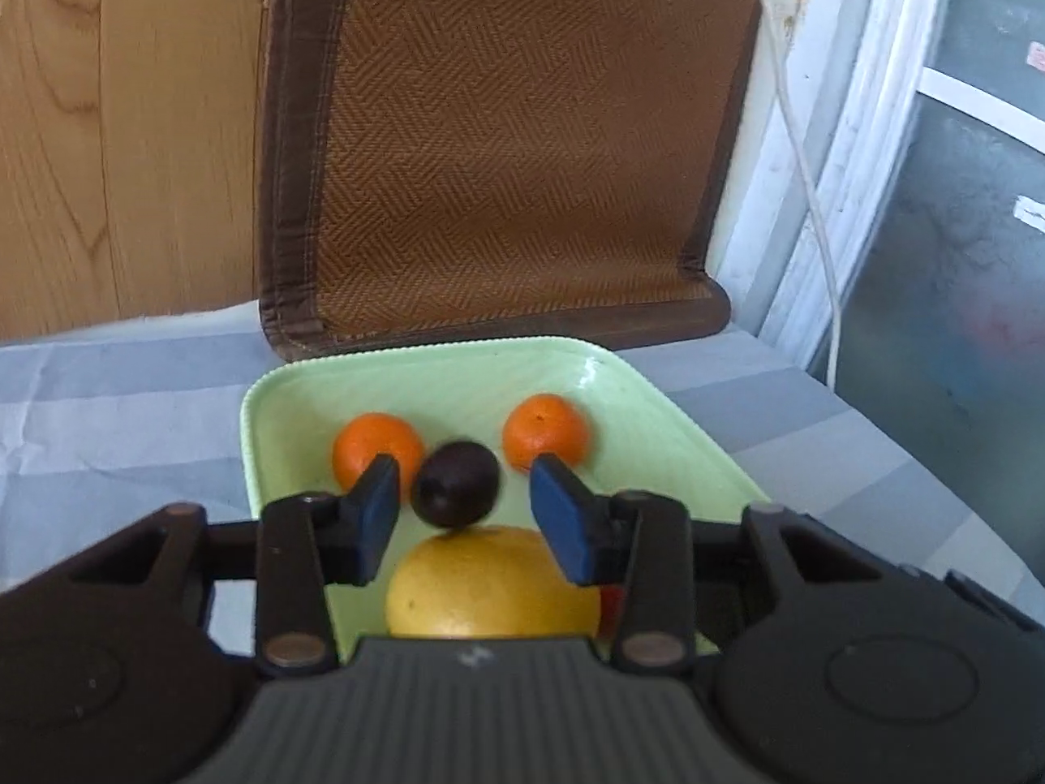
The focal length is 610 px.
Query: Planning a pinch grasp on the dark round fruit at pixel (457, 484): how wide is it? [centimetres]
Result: Just about 2.2 centimetres.
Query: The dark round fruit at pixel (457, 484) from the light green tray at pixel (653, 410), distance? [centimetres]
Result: Roughly 13.6 centimetres.
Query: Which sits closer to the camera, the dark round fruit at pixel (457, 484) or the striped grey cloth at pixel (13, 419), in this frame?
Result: The dark round fruit is closer to the camera.
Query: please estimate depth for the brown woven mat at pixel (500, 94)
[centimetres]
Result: Its depth is about 35.5 centimetres.
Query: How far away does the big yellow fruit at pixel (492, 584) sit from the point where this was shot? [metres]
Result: About 0.150 metres from the camera.
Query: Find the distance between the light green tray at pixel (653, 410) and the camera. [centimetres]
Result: The light green tray at pixel (653, 410) sits about 25.8 centimetres away.
